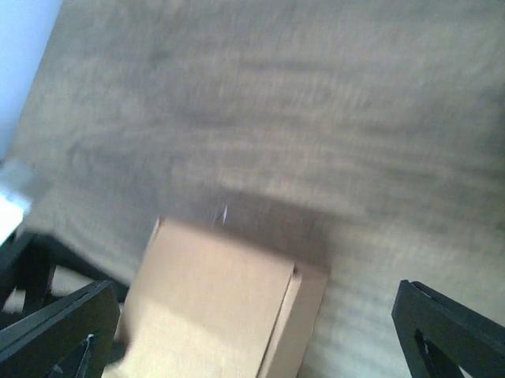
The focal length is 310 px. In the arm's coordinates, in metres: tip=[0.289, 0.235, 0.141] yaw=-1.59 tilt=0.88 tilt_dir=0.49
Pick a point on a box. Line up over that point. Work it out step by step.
Box: at (218, 307)
Going straight down, the gripper lands at: (355, 291)
Gap right in the picture ≈ -0.059 m
Gap up in the picture ≈ -0.008 m
Picture right, in the arm's axes = (cos(yaw), sin(yaw)) = (cos(-1.59), sin(-1.59)) = (-0.019, -1.000)
Picture up, in the arm's axes = (-sin(yaw), cos(yaw)) = (1.000, -0.019)
Move = gap right · picture right + gap up · picture up = -0.059 · (-0.019, -1.000) + (-0.008) · (1.000, -0.019) = (-0.007, 0.059) m
Target = tip + move = (0.289, 0.235) + (-0.007, 0.059) = (0.282, 0.294) m
Distance to move = √((-0.007)² + 0.059²) = 0.059 m
Already lined up (within 0.02 m)? 0.059 ≥ 0.02, so no
